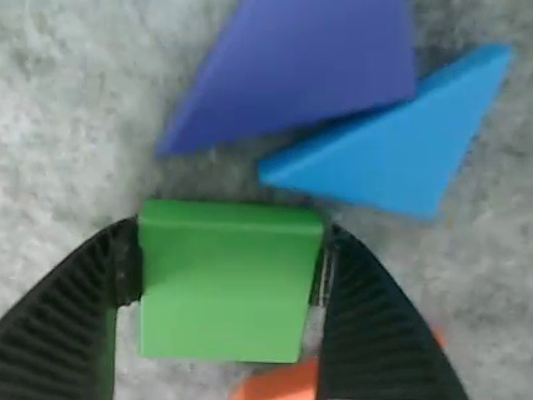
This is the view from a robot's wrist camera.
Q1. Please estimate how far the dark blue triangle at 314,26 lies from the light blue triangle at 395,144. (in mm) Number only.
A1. 27

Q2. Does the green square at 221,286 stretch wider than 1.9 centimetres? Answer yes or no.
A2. Yes.

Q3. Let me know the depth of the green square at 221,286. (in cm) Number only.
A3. 11.2

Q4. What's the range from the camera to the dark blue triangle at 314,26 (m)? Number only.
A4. 0.092

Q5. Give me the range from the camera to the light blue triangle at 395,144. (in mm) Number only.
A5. 102

